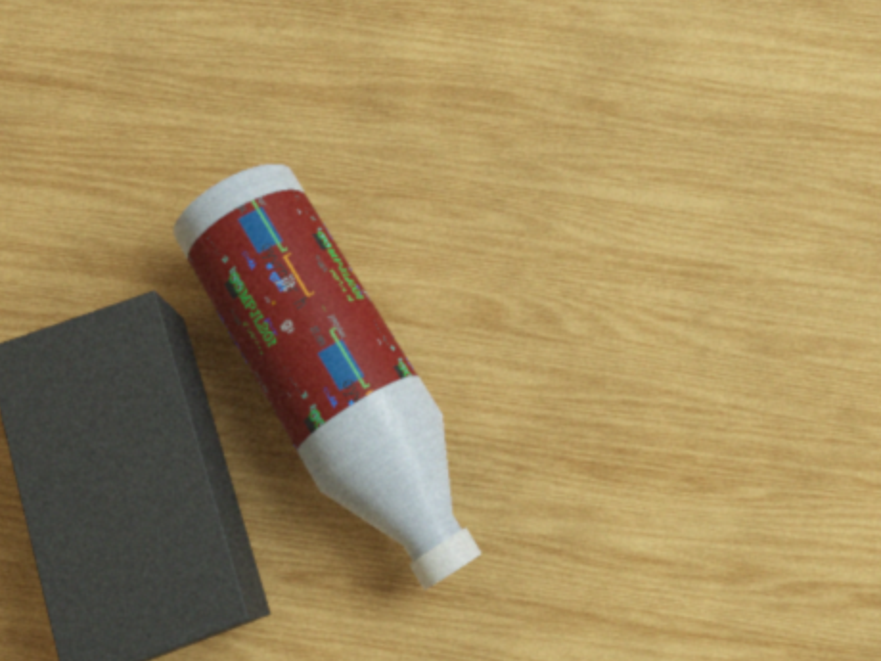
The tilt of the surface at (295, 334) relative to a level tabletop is 10°.
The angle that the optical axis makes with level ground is 78°.
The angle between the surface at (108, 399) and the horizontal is 0°.
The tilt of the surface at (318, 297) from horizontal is 21°.
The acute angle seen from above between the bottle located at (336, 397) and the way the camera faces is 28°.
